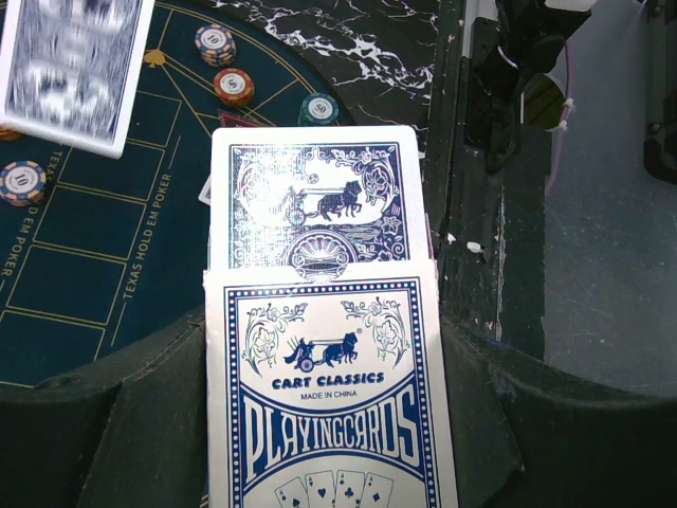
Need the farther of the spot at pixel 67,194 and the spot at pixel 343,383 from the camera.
spot at pixel 67,194
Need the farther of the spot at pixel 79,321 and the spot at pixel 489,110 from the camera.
spot at pixel 489,110
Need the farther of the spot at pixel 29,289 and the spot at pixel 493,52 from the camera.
spot at pixel 493,52
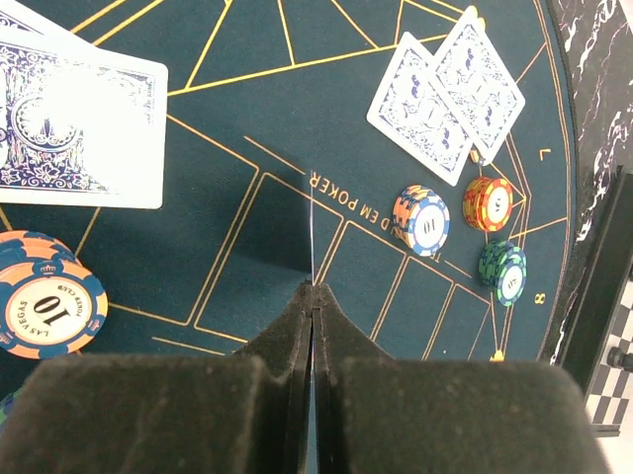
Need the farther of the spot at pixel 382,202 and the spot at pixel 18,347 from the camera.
spot at pixel 382,202
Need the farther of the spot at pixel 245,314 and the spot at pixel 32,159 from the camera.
spot at pixel 245,314
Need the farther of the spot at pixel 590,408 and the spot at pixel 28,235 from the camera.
spot at pixel 590,408
